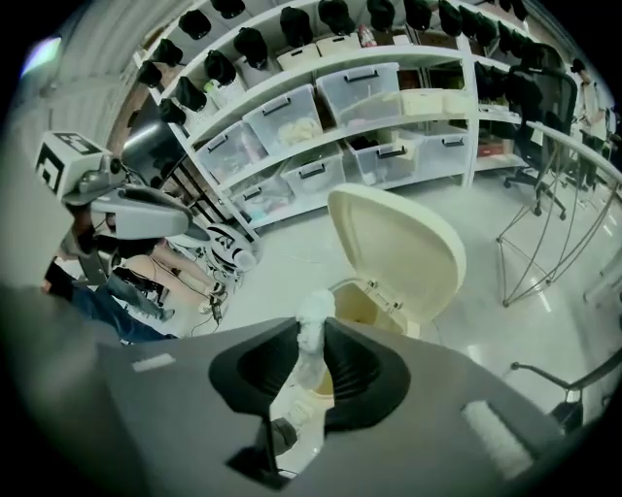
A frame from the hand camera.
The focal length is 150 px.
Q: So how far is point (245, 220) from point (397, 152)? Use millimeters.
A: 1297
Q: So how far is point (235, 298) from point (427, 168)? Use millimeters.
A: 1683
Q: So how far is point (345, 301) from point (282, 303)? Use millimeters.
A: 617
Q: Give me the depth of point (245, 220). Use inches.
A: 50
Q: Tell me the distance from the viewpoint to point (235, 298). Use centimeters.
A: 104
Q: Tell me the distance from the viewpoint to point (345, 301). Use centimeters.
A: 36
